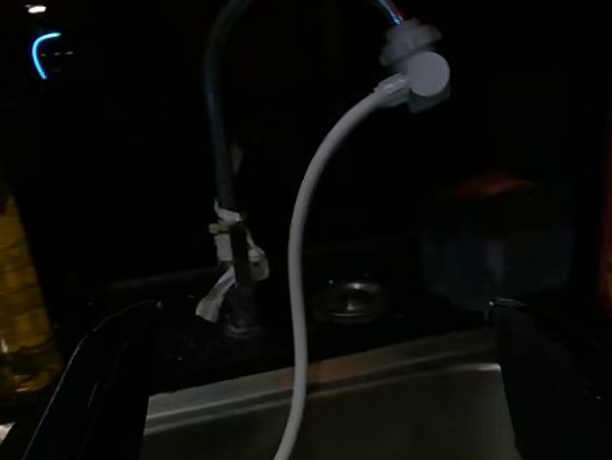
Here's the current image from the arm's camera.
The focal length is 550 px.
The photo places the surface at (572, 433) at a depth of 8 centimetres.
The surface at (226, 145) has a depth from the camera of 43 centimetres.
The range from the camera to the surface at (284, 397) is 45 centimetres.
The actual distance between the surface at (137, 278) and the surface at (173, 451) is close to 16 centimetres.
